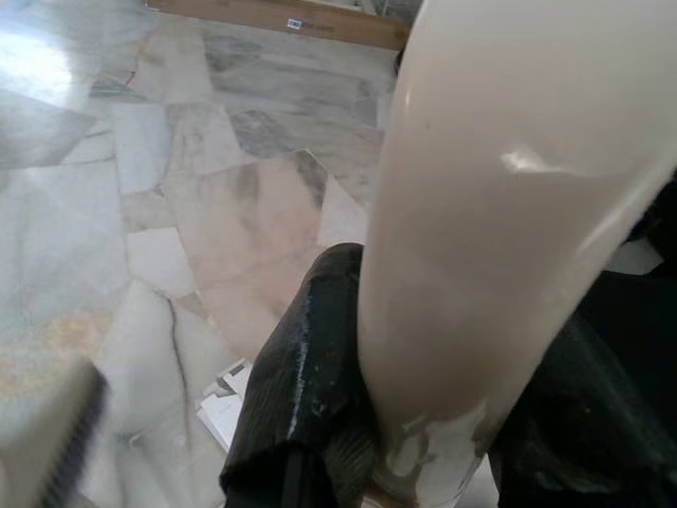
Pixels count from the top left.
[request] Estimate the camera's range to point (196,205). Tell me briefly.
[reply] The depth of point (196,205) is 0.962 meters.
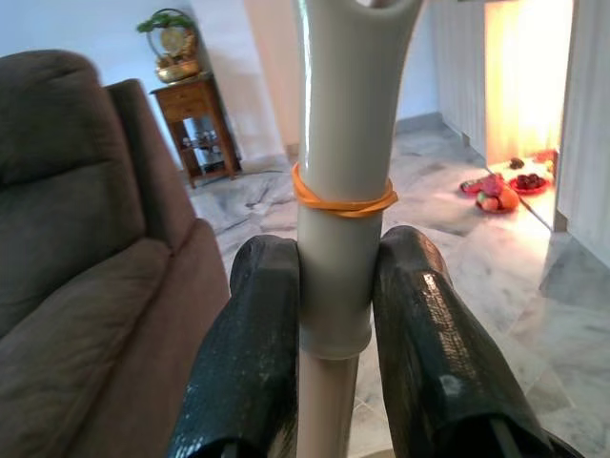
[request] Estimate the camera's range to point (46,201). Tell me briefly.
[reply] The depth of point (46,201) is 0.777 meters.
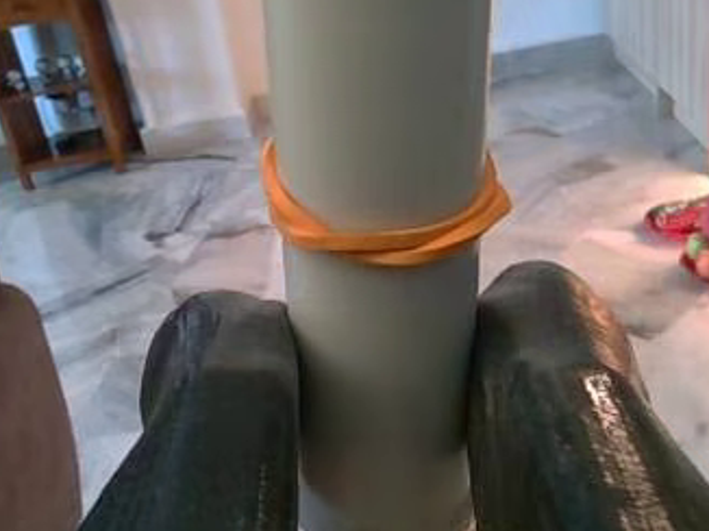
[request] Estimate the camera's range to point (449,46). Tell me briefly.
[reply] The depth of point (449,46) is 0.073 meters.
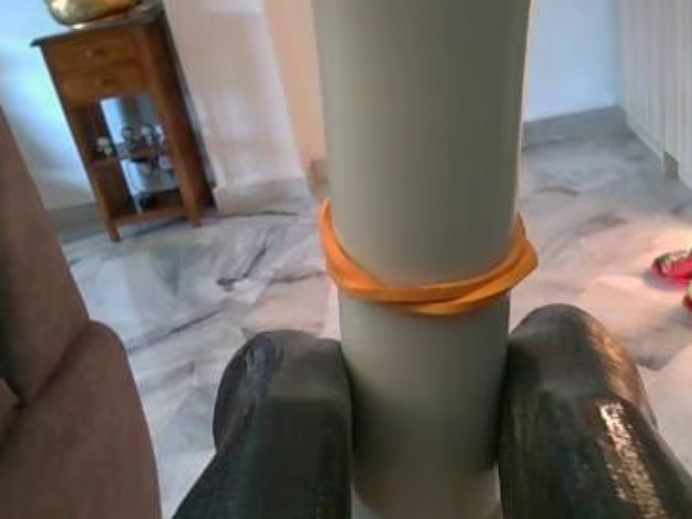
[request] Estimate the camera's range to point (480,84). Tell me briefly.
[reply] The depth of point (480,84) is 0.071 meters.
